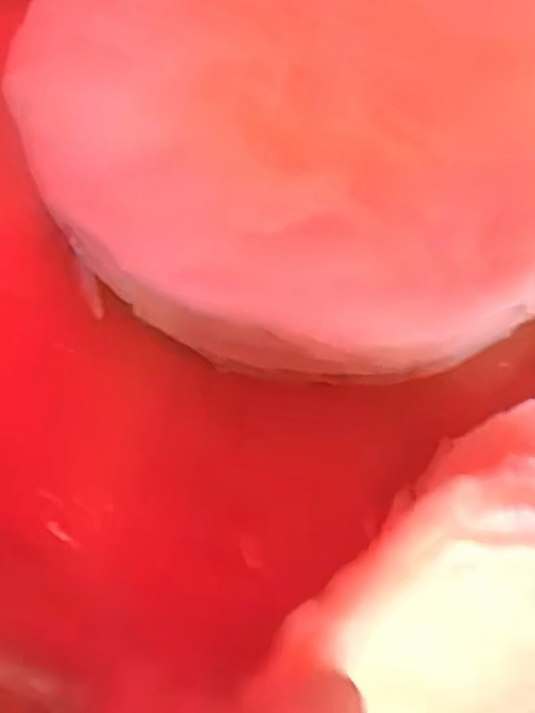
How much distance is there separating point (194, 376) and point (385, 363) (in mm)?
110

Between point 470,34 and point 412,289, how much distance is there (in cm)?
16.0

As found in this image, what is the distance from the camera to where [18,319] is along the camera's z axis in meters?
0.455

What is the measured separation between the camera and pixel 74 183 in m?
0.394

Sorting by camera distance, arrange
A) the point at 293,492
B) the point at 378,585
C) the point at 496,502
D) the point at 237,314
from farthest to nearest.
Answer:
the point at 293,492 → the point at 237,314 → the point at 496,502 → the point at 378,585

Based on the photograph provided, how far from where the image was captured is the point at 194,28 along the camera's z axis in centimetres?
44.5

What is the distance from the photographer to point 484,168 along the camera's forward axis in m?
0.420

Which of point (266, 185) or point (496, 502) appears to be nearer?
point (496, 502)

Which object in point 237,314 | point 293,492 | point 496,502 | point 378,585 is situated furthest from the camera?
point 293,492

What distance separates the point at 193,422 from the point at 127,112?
0.589 ft

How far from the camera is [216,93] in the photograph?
0.429 m

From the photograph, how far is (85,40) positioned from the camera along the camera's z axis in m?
0.428

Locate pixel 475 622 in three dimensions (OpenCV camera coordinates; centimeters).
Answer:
(8.1, 10.3, 30.7)

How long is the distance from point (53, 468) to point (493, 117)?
31.5cm

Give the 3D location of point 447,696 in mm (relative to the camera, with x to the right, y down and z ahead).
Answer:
(70, 132, 309)

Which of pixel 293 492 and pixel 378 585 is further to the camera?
pixel 293 492

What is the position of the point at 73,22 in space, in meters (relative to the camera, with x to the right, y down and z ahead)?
(-0.116, -0.200, 0.433)

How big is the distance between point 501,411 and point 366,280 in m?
0.106

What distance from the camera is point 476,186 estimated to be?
420 mm

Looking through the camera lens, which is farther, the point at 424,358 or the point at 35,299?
the point at 35,299

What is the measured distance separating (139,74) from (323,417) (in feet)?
0.737

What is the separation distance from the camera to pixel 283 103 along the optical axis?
427mm

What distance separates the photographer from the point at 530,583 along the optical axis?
30.9cm
